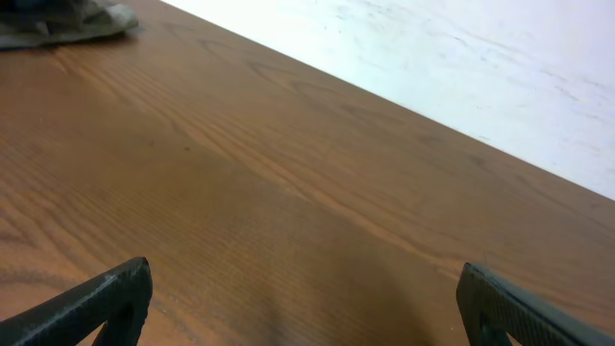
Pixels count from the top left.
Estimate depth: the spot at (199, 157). 34.9 cm.
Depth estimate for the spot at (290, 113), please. 46.9 cm.
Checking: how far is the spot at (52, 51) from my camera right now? 43.5 cm.
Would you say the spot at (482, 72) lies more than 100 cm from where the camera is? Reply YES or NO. NO.
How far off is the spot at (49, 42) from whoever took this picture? 44.4 cm.
